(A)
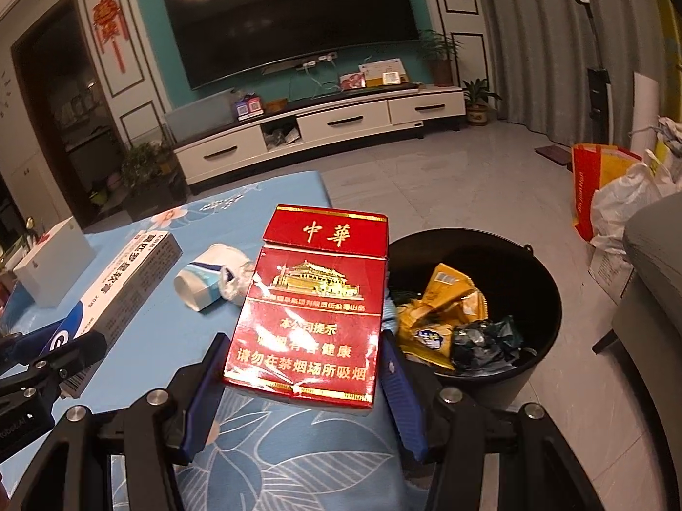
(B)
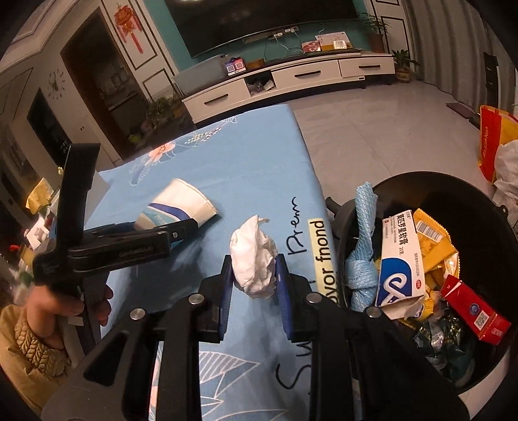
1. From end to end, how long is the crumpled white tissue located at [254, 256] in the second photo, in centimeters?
4.7
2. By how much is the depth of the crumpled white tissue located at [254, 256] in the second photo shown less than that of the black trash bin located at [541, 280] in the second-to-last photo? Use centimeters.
15.3
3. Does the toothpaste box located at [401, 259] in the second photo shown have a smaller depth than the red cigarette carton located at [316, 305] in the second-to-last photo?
no
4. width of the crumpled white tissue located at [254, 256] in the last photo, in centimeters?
2.7
